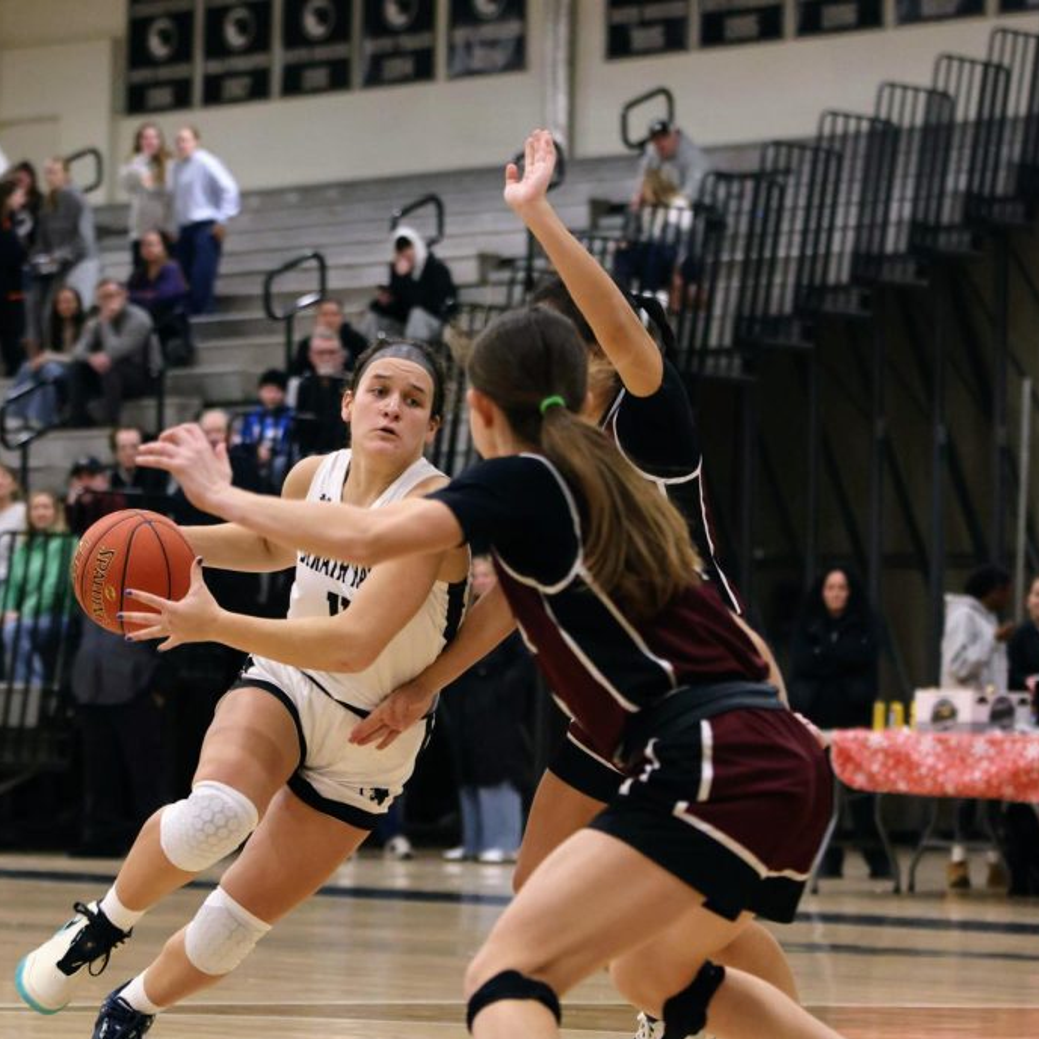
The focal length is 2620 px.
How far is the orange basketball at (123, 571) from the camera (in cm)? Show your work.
Endpoints: (74, 595), (183, 533)
True size ~ 24.8 cm
Size in the image = sqrt((183 - 74)**2 + (595 - 533)**2) = 125 px
Depth = focal length * true size / size in the image = 2620 * 24.8 / 125 = 519.8 cm
